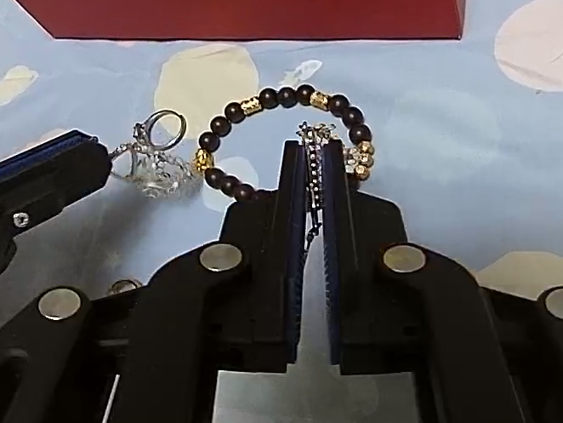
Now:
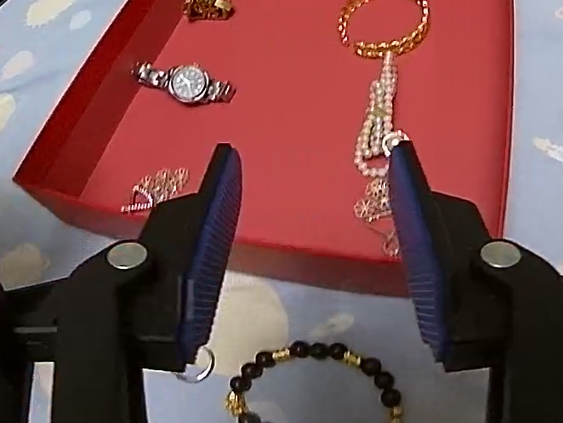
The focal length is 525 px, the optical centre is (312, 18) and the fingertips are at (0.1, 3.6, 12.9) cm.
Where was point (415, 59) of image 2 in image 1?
out of view
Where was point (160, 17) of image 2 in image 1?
out of view
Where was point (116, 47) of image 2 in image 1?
out of view
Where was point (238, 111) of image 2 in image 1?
out of view
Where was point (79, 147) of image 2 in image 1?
out of view
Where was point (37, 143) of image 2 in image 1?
out of view
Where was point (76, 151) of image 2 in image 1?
out of view
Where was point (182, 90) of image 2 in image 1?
out of view
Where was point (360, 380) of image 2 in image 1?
[328, 120]
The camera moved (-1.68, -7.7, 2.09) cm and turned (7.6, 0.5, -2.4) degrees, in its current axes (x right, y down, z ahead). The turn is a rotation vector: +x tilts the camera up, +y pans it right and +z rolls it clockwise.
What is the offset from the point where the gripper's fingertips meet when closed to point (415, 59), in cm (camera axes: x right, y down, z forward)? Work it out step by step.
Match in image 1: out of view, so can't triangulate
Depth: about 28.9 cm
Right of the camera = (x - centre x) * depth / focal length = (415 - 312) * 28.9 / 525 = 5.7 cm
Down from the camera = (y - centre y) * depth / focal length = (59 - 18) * 28.9 / 525 = 2.3 cm
Offset = (right, down, depth) - fingertips = (5.7, 2.3, 28.9) - (0.1, 3.6, 12.9) = (5.6, -1.3, 16.0) cm
Between the fingers? no
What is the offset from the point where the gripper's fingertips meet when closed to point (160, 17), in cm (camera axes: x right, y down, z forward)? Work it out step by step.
Match in image 1: out of view, so can't triangulate
Depth: about 36.1 cm
Right of the camera: about -10.8 cm
Down from the camera: about -0.1 cm
Offset = (right, down, depth) - fingertips = (-10.8, -0.1, 36.1) - (0.1, 3.6, 12.9) = (-10.9, -3.7, 23.2) cm
Between the fingers? no
